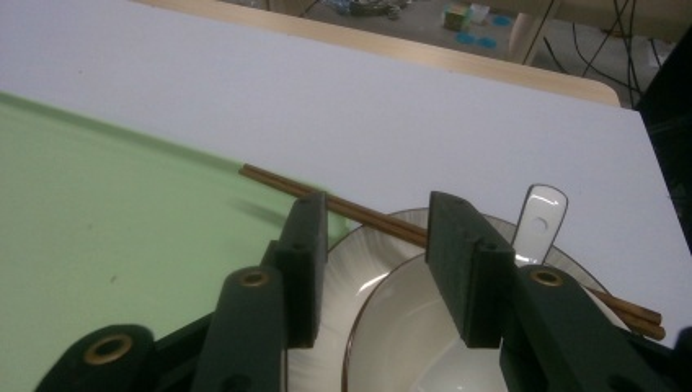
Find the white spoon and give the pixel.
[539, 214]
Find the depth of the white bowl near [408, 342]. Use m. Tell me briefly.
Depth: 0.176 m.
